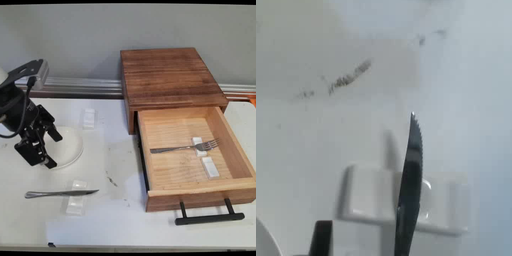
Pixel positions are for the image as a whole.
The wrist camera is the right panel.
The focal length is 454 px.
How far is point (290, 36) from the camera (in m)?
0.367
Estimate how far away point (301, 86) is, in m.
0.361
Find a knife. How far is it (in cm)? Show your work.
Position in the image: (407, 197)
Opposite edges: (398, 207), (418, 209)
Apparent span = sqrt((418 - 398)^2 + (209 - 207)^2) = 20 px
Actual span ≈ 1.6 cm
Distance from the camera = focal length * actual span / apparent span = 454 * 1.6 / 20 = 36.3 cm
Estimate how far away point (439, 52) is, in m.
0.384
